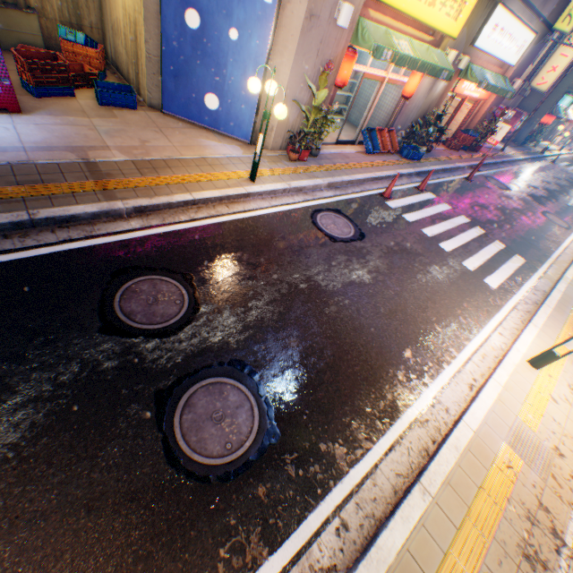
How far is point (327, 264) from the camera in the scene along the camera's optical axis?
636 cm

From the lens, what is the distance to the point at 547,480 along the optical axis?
418cm

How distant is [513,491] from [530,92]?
32000 mm

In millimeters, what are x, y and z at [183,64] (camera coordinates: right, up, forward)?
(-2683, 5773, 7434)

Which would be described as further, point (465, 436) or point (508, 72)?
point (508, 72)

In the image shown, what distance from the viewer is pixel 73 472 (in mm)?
2904

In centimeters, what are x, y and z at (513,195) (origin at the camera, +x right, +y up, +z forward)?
(1155, 463, 1459)

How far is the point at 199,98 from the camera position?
794 centimetres

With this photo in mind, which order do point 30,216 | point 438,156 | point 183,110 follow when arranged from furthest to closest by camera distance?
point 438,156, point 183,110, point 30,216

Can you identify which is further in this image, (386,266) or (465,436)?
(386,266)

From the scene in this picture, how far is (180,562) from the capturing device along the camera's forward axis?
2.71 meters

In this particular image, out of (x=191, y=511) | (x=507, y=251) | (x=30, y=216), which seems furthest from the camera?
(x=507, y=251)

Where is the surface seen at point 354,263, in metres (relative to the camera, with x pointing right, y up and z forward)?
(1.60, 0.53, 6.69)

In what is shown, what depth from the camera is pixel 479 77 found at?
41.4 ft

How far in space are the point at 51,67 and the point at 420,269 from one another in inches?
403

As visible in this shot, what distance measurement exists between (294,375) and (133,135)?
23.2 feet

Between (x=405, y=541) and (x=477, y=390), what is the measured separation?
9.84 feet

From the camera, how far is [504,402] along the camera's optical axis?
16.2 feet

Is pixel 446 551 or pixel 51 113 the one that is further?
pixel 51 113

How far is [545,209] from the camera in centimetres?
1470

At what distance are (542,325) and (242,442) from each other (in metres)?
7.57

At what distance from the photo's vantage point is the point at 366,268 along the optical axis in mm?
6711

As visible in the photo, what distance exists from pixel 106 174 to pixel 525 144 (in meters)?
34.9
